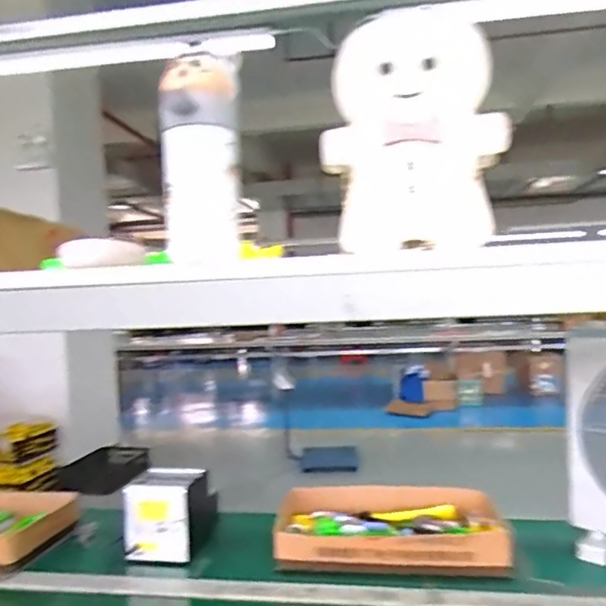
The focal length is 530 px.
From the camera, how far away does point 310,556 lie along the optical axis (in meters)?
0.929

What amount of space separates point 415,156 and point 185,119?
21.1 centimetres

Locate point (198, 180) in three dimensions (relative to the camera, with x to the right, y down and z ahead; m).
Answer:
(-0.100, -0.118, 0.506)

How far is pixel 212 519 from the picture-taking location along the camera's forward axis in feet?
3.665

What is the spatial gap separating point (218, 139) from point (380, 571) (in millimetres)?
772

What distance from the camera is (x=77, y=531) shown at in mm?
1082

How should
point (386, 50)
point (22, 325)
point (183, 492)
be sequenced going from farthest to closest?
point (183, 492) → point (22, 325) → point (386, 50)

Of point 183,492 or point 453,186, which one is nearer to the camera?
point 453,186

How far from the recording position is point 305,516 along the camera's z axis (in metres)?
1.065

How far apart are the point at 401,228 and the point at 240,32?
3.200ft

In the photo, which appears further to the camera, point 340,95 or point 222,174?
point 222,174

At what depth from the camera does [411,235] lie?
0.459 m

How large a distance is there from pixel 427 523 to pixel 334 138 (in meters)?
0.821

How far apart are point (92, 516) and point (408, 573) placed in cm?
68.0

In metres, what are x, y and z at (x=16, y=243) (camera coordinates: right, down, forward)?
(-0.362, -0.075, 0.667)

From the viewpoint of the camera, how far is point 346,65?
454 millimetres

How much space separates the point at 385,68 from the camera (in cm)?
45.4

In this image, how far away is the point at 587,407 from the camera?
98.7 cm

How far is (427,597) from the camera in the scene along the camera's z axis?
0.859 meters

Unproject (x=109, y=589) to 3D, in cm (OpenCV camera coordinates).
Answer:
(-34.0, 50.2, 92.7)

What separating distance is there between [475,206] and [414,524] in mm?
764

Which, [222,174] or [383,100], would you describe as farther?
[222,174]

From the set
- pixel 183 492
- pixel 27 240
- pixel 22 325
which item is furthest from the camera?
pixel 183 492
